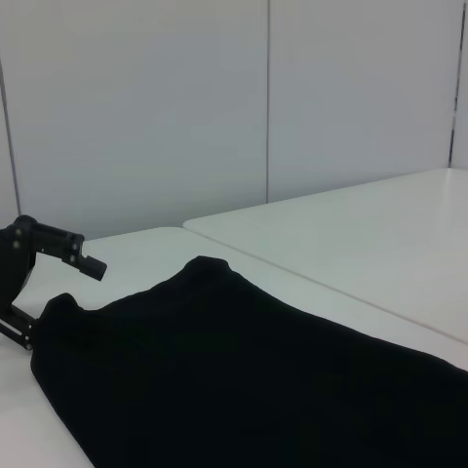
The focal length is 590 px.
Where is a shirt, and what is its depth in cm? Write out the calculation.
Location: (273, 370)
Opposite edges: (31, 362), (447, 362)
Apparent size = 447 − 31 = 416 px
True size ≈ 30.3 cm
Distance = focal length × true size / apparent size = 590 × 30.3 / 416 = 43.0 cm
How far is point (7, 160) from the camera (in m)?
0.757
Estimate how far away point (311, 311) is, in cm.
52.4
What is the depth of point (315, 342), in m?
0.462
